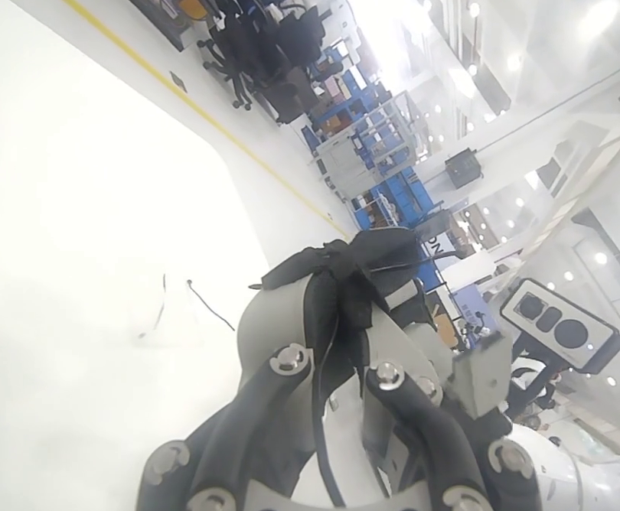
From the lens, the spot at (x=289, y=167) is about 420.5 cm away.
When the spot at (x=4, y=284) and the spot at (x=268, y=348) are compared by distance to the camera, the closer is the spot at (x=268, y=348).
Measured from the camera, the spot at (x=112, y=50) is 207.8 cm away.
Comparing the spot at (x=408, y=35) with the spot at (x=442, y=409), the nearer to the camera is the spot at (x=442, y=409).
